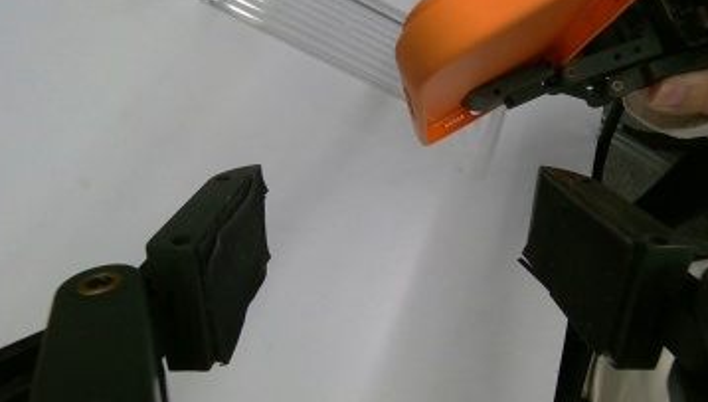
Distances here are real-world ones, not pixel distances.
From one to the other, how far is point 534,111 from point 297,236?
0.26 meters

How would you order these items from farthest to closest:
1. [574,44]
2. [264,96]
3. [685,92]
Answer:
[264,96]
[685,92]
[574,44]

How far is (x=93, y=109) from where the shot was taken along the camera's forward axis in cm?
30.8

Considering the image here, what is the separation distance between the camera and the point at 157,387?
0.175 ft

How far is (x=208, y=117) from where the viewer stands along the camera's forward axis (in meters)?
0.33

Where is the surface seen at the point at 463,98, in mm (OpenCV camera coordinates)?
(52, -48, 199)

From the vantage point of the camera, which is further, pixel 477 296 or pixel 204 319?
pixel 477 296

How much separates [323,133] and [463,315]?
175 mm

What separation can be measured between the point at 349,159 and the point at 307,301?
0.375ft

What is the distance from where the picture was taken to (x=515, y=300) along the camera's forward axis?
32.6 centimetres

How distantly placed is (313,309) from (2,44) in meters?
0.29

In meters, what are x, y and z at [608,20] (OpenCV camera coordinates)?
(0.089, -0.063, 0.144)

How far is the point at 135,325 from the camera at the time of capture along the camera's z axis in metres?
0.06

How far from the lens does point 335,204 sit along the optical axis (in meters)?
0.32

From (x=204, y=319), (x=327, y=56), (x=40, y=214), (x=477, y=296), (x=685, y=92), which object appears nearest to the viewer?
(x=204, y=319)

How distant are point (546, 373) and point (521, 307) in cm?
4.9

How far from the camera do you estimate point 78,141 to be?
0.977 feet

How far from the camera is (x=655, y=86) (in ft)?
0.67

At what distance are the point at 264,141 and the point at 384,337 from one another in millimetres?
168

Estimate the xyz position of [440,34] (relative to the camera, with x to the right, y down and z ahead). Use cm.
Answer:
(1.8, -3.4, 8.6)

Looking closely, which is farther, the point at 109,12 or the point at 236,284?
the point at 109,12

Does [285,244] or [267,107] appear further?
[267,107]

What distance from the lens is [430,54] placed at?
0.293 ft
